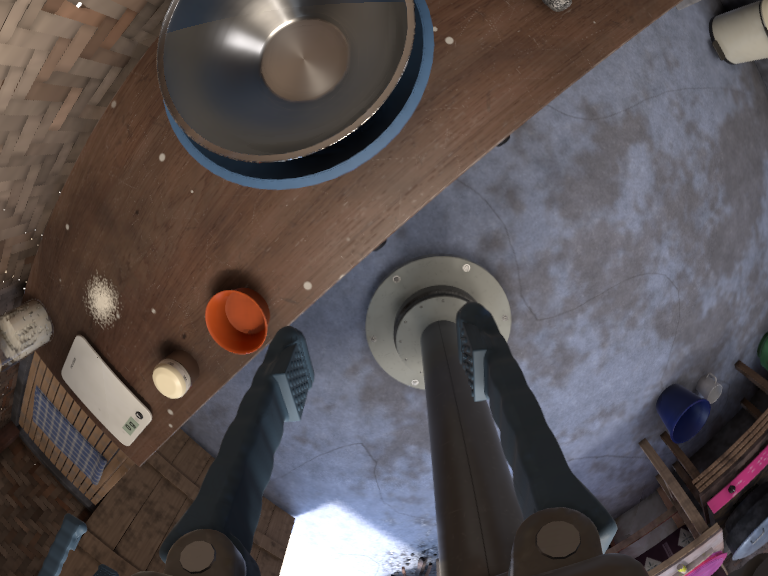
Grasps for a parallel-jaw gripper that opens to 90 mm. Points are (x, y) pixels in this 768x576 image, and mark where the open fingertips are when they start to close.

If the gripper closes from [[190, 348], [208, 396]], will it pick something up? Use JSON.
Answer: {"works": false, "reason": "misses"}

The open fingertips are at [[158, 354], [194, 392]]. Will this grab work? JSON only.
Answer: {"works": true}

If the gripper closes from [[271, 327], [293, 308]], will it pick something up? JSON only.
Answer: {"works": false, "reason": "slips"}

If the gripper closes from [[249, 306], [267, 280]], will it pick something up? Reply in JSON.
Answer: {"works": true}

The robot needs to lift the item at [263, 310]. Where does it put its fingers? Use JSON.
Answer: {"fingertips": [[250, 311], [275, 283]]}

